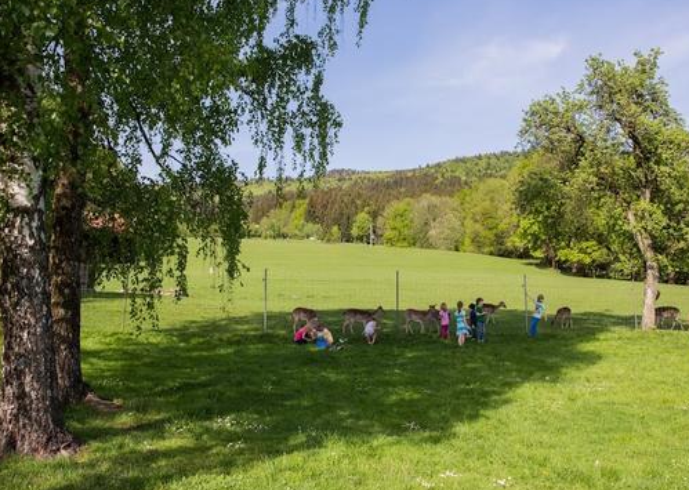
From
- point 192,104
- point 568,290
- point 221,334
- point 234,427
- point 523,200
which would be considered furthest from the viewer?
point 568,290

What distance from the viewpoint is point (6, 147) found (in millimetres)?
8495

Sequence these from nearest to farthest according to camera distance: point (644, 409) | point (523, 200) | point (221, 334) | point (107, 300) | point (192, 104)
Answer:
point (192, 104) < point (644, 409) < point (221, 334) < point (523, 200) < point (107, 300)

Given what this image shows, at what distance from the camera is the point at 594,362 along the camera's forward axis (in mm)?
21394

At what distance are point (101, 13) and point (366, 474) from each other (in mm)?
7290

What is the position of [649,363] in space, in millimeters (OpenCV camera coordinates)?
(10297, 4011, 20910)

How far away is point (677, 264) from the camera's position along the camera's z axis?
3032 centimetres

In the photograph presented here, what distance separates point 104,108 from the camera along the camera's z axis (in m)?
10.1

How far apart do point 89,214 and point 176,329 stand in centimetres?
1516

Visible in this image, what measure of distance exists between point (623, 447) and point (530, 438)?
164 centimetres

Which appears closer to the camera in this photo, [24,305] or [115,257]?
[24,305]

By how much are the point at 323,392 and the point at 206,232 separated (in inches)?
207

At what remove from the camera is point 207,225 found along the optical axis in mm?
12783

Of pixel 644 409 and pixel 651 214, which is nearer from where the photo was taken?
pixel 644 409

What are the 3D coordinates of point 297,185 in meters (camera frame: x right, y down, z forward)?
(-0.99, -1.27, 13.61)

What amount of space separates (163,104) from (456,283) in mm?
53354

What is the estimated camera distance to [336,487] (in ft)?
29.0

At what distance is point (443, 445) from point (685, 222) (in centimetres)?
2399

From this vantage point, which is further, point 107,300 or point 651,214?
point 107,300

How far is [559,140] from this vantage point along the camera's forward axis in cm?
3060

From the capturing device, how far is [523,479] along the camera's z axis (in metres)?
9.55

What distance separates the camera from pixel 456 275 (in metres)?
72.7

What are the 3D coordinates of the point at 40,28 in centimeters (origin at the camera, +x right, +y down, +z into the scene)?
(-307, -220, 661)
